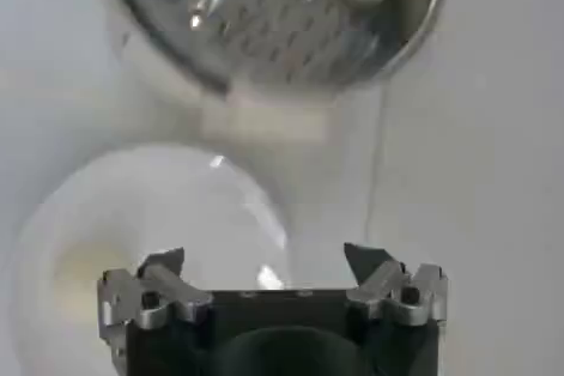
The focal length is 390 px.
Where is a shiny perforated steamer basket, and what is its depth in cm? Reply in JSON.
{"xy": [238, 32], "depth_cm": 33.7}
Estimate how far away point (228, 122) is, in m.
0.485
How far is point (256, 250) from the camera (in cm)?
48.1
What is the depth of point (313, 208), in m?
0.525
